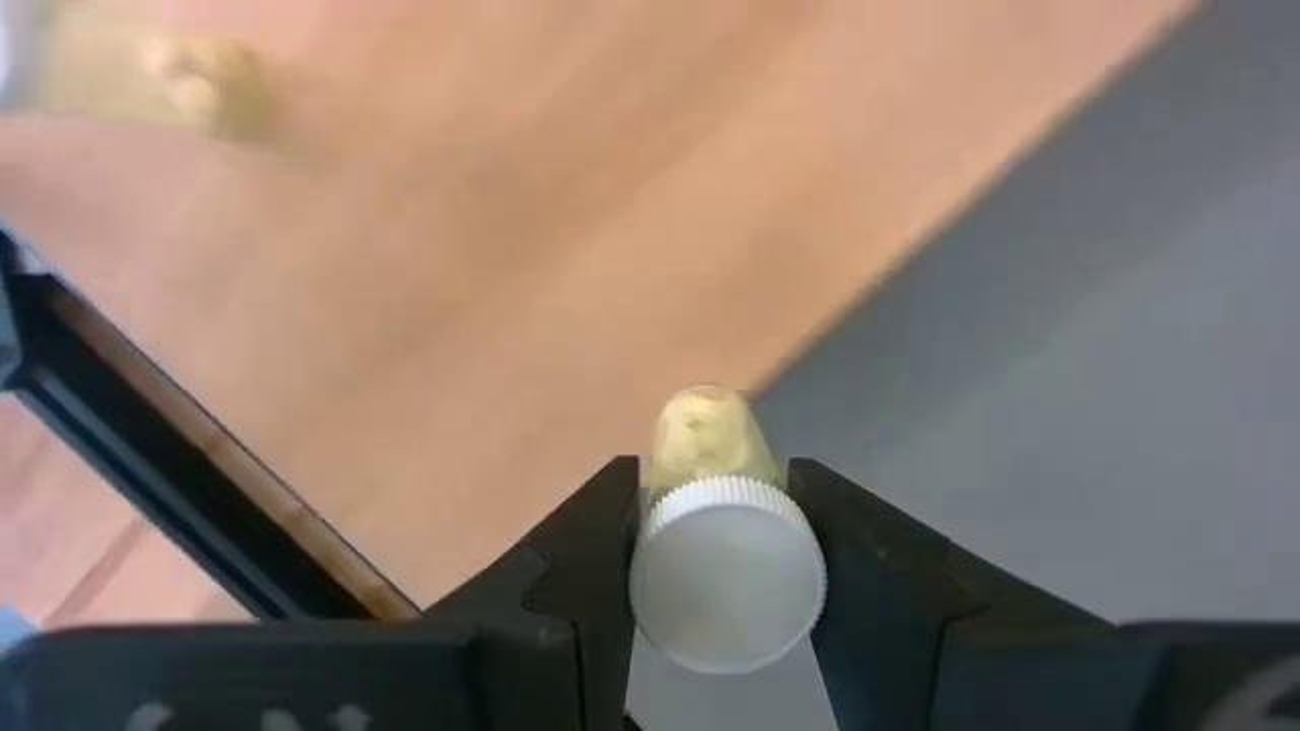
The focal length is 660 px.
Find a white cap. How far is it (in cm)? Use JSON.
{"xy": [728, 565], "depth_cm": 8.4}
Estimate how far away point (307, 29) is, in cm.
16.1
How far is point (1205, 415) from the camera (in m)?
0.20
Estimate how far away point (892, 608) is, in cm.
6.9
